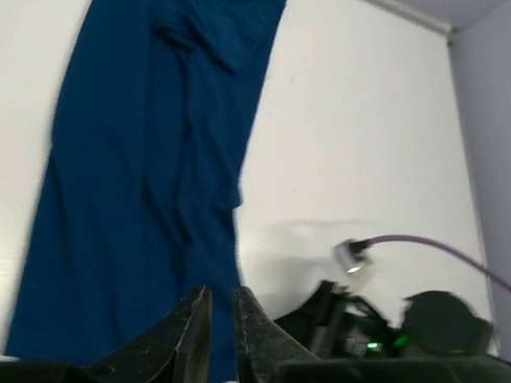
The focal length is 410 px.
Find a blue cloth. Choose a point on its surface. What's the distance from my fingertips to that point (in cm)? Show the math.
Where the fingertips would meet: at (220, 293), depth ≈ 14.9 cm
Blue cloth: at (157, 102), depth ≈ 45.6 cm
Ahead = object depth - fingertip depth = 45.6 - 14.9 = 30.7 cm
Right of the fingertips ≈ -8.2 cm
Down from the fingertips ≈ -18.0 cm
Distance = √(ahead² + right² + down²) = √(30.7² + (-8.2)² + (-18.0)²) = 36.5 cm
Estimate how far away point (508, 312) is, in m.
0.748
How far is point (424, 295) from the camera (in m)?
0.353
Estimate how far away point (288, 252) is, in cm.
52.1
